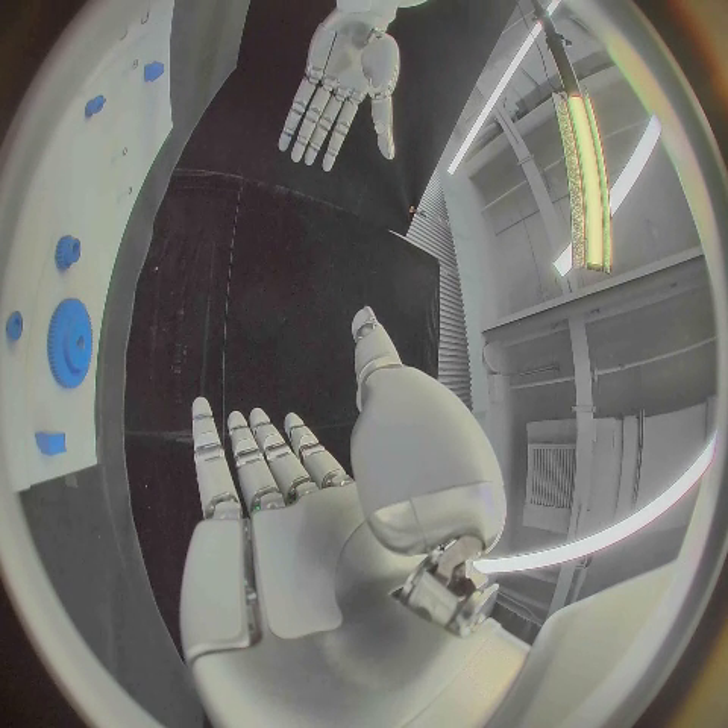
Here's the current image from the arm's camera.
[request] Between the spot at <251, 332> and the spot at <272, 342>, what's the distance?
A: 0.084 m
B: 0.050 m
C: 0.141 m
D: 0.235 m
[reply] A: 0.084 m
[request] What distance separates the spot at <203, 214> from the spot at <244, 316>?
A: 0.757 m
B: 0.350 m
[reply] B: 0.350 m
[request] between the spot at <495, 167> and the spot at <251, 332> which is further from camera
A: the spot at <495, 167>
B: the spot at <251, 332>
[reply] A: the spot at <495, 167>
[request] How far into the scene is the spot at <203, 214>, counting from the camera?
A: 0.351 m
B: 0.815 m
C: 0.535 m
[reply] C: 0.535 m
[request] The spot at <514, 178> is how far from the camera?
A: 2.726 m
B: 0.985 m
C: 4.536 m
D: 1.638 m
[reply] D: 1.638 m
